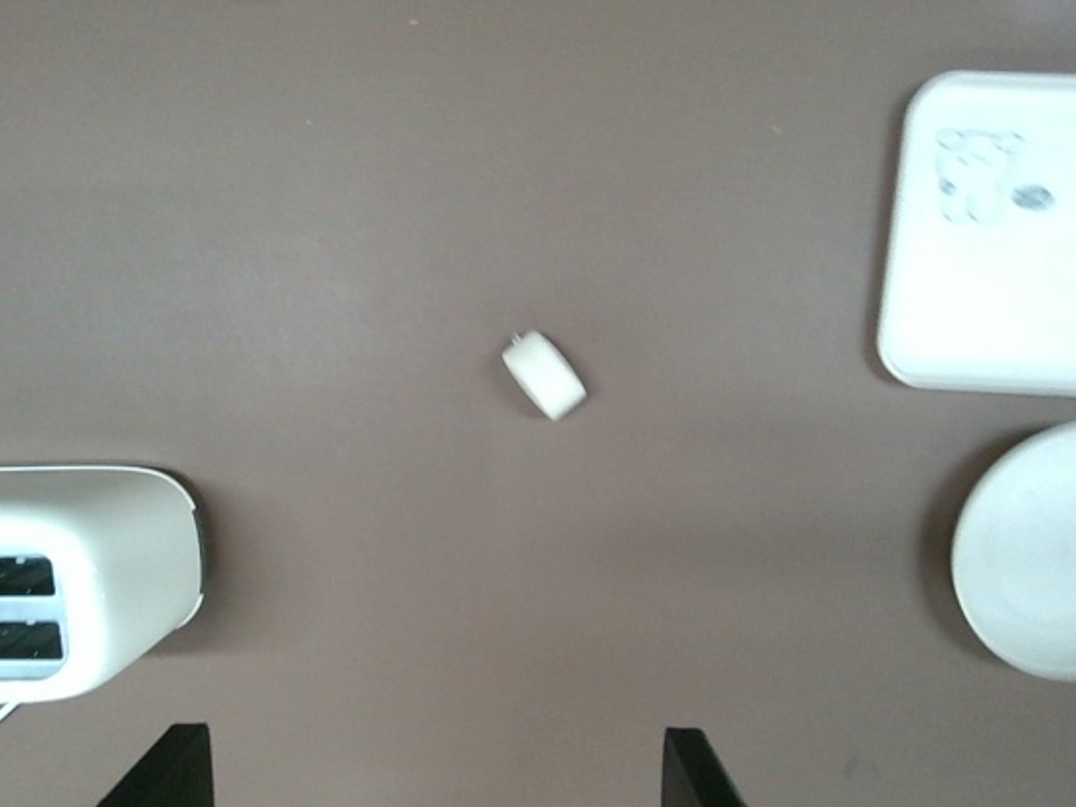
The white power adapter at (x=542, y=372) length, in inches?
close to 2.7 in
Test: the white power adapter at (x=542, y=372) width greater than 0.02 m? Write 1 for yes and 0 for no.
1
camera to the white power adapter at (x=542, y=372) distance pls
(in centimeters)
It's roughly 55.8 cm from the lens.
